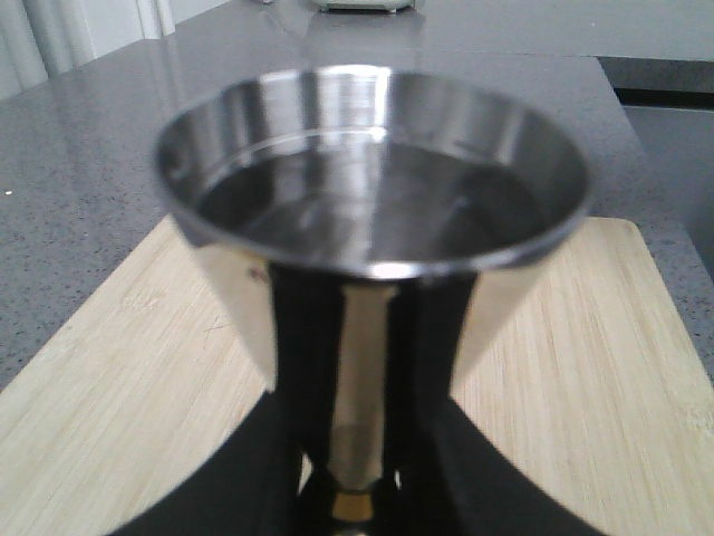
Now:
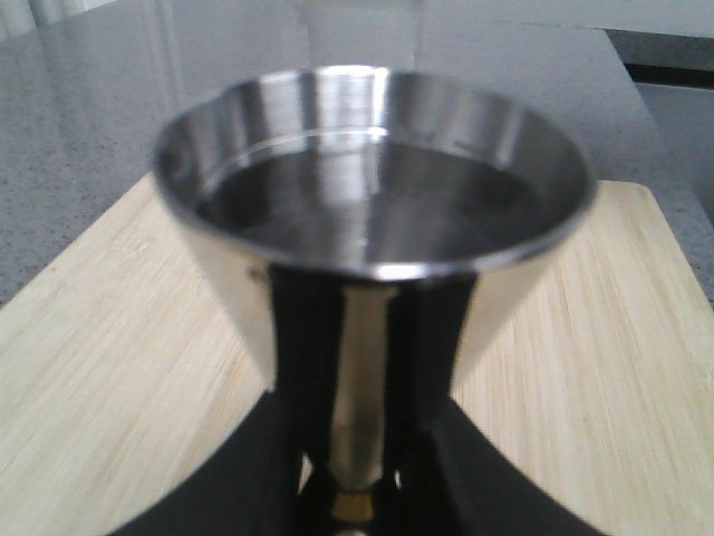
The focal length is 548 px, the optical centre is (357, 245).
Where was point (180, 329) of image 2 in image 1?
[188, 384]
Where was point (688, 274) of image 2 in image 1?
[671, 311]
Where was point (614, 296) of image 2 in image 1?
[599, 336]
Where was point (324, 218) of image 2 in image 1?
moved
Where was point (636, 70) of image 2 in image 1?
[627, 95]
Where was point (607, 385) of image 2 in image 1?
[591, 428]
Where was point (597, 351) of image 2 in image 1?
[582, 393]
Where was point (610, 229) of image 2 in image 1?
[597, 268]
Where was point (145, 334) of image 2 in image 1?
[156, 390]
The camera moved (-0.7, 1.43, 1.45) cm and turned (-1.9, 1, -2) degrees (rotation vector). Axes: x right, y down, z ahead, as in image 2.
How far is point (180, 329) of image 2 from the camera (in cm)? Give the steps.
Match in image 1: (188, 384)
Lens distortion: small
With the camera's turn undone = (188, 384) rotated by (1.9, -1, 2) degrees = (174, 359)
Parallax in y = 359 - 329 = 30 px
Pixels from centre = 359 - 245 = 114 px
Depth = (focal length · move down - pixels from centre · move ahead) / parallax = (548 · 1.43 - 114 · 1.45) / 30 = (783.64 - 165.3) / 30 = 618.34 / 30 = 20.6 cm
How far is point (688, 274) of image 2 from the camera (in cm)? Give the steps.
Match in image 1: (671, 311)
Lens distortion: small
With the camera's turn undone = (671, 311) rotated by (1.9, -1, 2) degrees = (655, 303)
Parallax in x = 655 - 688 = -33 px
Pixels from centre = 655 - 357 = 298 px
Depth = (focal length · move right - pixels from centre · move ahead) / parallax = (548 · (-0.7) - 298 · 1.45) / (-33) = (-383.6 - 432.1) / (-33) = -815.7 / (-33) = 24.7 cm
